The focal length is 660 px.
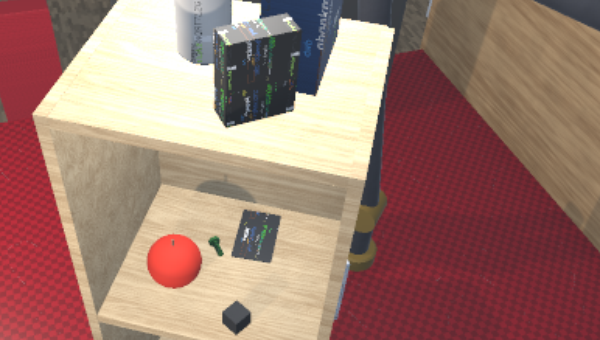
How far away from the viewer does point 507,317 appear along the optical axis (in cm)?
122.4

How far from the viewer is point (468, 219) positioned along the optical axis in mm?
1396

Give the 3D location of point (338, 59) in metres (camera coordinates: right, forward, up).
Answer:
(0.037, 0.663, 0.108)

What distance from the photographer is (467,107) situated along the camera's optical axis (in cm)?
167.1

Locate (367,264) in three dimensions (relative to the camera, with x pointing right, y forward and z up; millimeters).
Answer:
(129, 1260, -182)

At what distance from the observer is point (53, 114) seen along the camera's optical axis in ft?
1.868

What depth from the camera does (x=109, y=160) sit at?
2.395 feet

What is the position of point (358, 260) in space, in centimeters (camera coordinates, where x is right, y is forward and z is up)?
(11.0, 124.7, -17.1)

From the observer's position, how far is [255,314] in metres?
0.802

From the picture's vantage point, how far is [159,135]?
1.840ft

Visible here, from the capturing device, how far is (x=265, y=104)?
1.894 ft

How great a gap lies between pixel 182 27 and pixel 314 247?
15.11 inches

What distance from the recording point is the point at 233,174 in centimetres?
90.5
